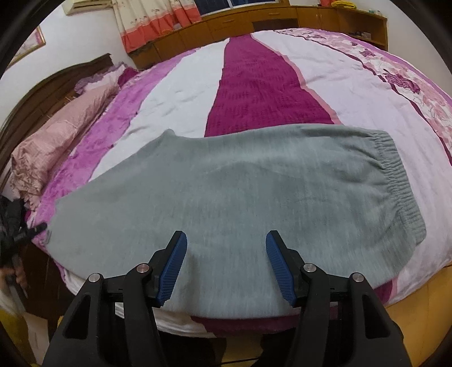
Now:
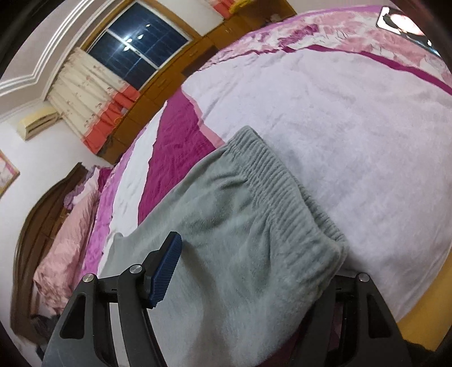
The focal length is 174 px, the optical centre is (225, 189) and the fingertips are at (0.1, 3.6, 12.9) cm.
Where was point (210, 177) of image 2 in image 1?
[353, 145]
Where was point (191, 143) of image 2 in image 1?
[292, 94]
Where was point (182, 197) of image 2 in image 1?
[309, 139]
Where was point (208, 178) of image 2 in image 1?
[351, 144]
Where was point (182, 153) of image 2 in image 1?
[283, 97]
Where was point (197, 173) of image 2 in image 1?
[338, 131]
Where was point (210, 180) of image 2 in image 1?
[352, 147]
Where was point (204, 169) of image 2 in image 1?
[346, 134]
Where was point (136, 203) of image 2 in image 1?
[200, 111]
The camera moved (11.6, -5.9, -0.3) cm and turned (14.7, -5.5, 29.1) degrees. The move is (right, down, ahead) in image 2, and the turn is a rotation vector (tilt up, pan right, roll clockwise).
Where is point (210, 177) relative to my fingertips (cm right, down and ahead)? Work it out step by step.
Same point in image 1: (353, 145)
Lens distortion: too large to triangulate
Depth ≈ 13.7 cm
Right of the camera = (x − centre x) × depth / focal length = (210 − 225) × 13.7 / 174 = -1.2 cm
Down from the camera = (y − centre y) × depth / focal length = (177 − 189) × 13.7 / 174 = -0.9 cm
Offset = (right, down, depth) − fingertips = (-1.2, -0.9, 13.7) − (0.1, 3.6, 12.9) = (-1.3, -4.5, 0.8) cm
Would the fingertips close on that exact spot? no
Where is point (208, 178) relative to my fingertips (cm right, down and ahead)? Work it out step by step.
Same point in image 1: (351, 144)
Lens distortion: too large to triangulate
Depth ≈ 13.7 cm
Right of the camera = (x − centre x) × depth / focal length = (208 − 225) × 13.7 / 174 = -1.3 cm
Down from the camera = (y − centre y) × depth / focal length = (178 − 189) × 13.7 / 174 = -0.9 cm
Offset = (right, down, depth) − fingertips = (-1.3, -0.9, 13.7) − (0.1, 3.6, 12.9) = (-1.4, -4.5, 0.8) cm
Would the fingertips close on that exact spot? no
